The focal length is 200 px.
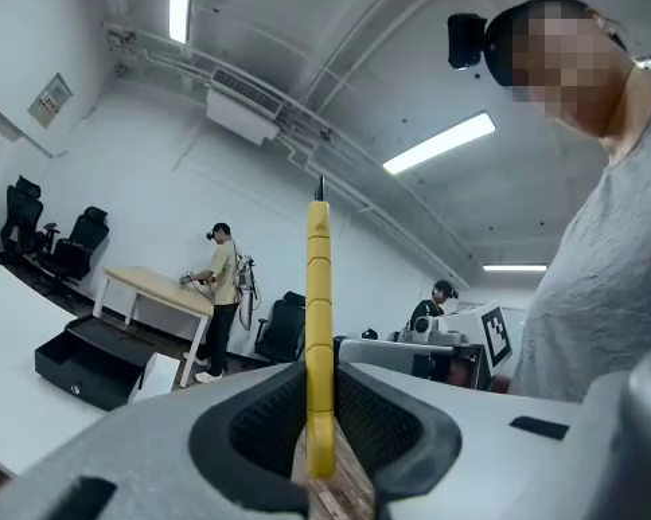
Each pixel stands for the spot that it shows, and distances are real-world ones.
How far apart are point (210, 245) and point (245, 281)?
0.720m

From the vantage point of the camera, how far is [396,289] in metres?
3.918

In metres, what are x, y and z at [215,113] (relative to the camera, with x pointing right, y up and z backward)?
(-1.360, 1.853, -2.041)

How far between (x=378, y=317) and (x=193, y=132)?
13.914ft

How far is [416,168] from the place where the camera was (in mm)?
3035

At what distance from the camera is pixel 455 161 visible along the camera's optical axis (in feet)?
8.449

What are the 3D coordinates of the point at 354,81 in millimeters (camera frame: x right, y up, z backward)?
(348, 2082, -1915)

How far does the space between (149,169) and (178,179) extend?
1.319 feet

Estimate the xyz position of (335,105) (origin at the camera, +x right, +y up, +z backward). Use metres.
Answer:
(0.145, 2.057, -2.331)

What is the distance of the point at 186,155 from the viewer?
7.181 ft

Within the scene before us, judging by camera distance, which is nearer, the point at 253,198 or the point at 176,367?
the point at 176,367

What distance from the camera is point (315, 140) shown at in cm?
243.3

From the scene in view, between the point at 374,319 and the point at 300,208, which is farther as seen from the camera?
the point at 374,319

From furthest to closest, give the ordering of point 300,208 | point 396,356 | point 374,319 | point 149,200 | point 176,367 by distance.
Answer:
point 374,319 → point 300,208 → point 149,200 → point 176,367 → point 396,356

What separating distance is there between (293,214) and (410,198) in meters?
2.242

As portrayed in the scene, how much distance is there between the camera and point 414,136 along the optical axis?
2.421 meters

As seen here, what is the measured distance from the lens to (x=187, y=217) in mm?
2238

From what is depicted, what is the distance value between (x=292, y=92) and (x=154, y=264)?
2.739 meters

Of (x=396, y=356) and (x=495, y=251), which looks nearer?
(x=396, y=356)

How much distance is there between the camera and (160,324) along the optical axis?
2.051m

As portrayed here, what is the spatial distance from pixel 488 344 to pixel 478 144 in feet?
10.302

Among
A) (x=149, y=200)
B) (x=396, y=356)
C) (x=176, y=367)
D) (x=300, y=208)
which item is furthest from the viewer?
(x=300, y=208)

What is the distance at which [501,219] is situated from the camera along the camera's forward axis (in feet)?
10.491
